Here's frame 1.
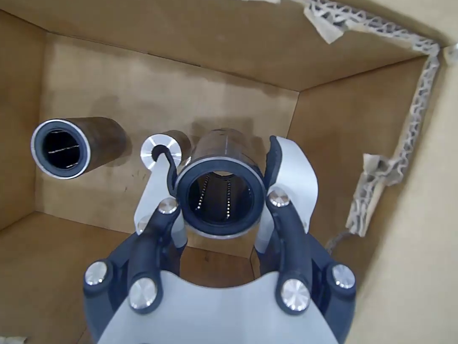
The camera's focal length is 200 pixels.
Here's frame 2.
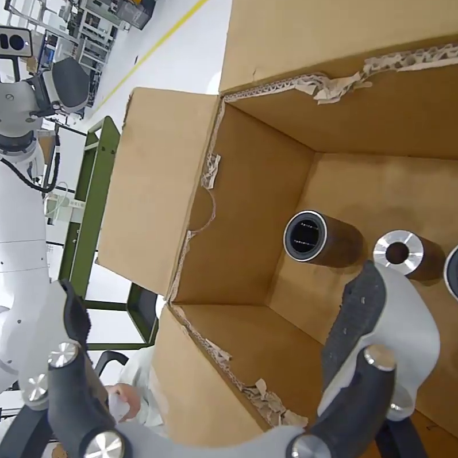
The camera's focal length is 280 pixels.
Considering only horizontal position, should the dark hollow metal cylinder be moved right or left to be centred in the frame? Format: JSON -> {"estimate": "left"}
